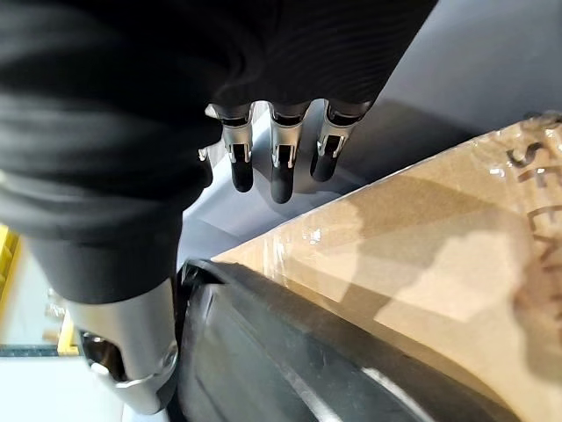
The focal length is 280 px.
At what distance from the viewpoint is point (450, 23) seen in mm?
97

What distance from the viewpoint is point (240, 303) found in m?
0.162

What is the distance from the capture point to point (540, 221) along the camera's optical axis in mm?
88

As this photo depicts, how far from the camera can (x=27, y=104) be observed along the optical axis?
4.2cm

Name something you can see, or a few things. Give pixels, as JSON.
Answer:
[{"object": "carton", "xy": [421, 255]}]

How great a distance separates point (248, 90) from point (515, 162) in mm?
94

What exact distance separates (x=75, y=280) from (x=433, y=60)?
14.0 centimetres

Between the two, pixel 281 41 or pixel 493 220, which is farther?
pixel 493 220

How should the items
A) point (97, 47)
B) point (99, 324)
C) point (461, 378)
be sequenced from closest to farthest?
point (97, 47)
point (99, 324)
point (461, 378)

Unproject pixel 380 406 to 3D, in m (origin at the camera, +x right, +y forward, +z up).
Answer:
(0.035, 0.084, -0.055)

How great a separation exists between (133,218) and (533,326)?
117mm

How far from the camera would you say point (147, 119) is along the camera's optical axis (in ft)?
0.157

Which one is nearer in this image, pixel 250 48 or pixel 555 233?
pixel 250 48

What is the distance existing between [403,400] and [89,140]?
0.335 ft

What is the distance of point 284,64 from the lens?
6.4 cm

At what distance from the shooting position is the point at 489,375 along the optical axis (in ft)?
0.291

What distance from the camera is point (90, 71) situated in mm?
41

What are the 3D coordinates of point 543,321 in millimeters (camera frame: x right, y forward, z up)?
(84, 83, -30)
